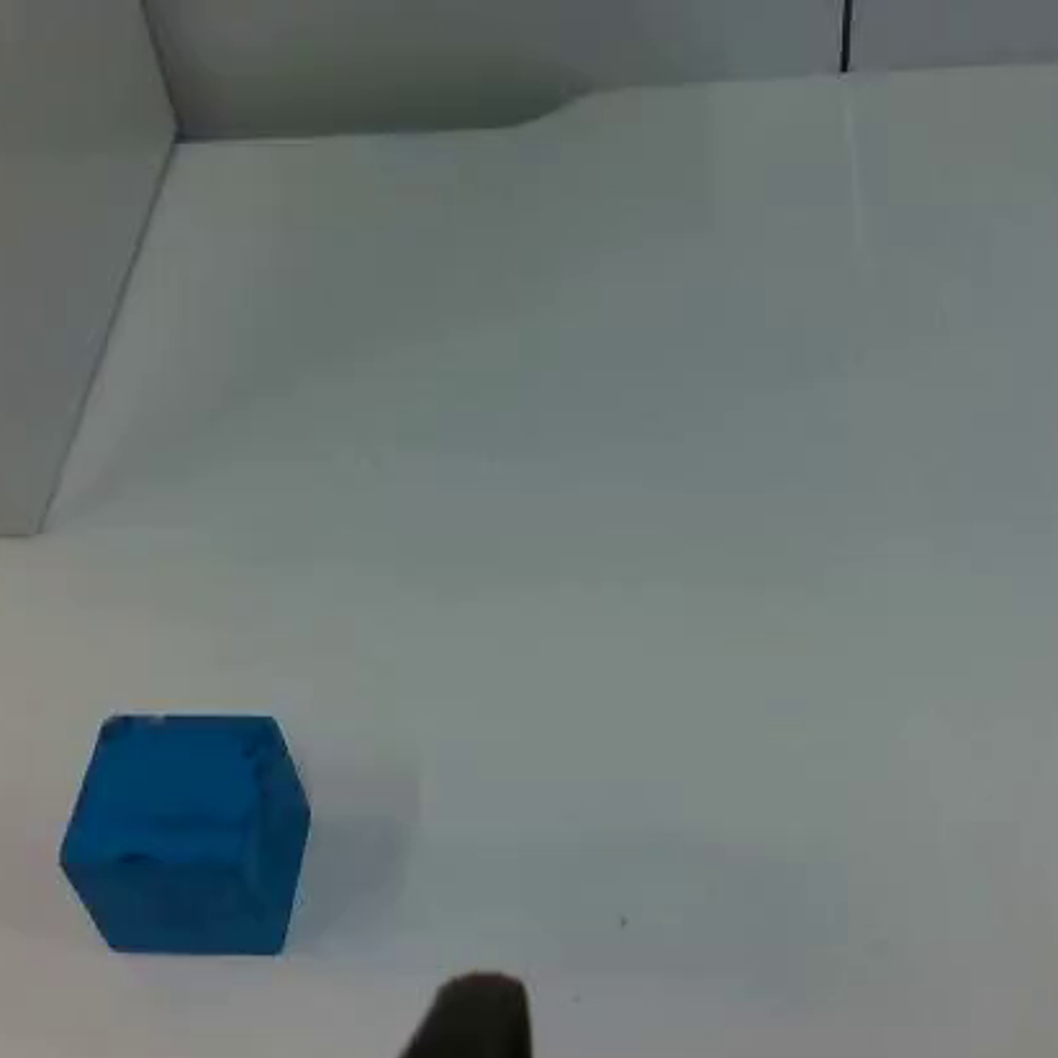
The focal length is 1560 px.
To grasp the blue block, what opening width is needed? Answer in a sentence.
It measures about 72 mm.
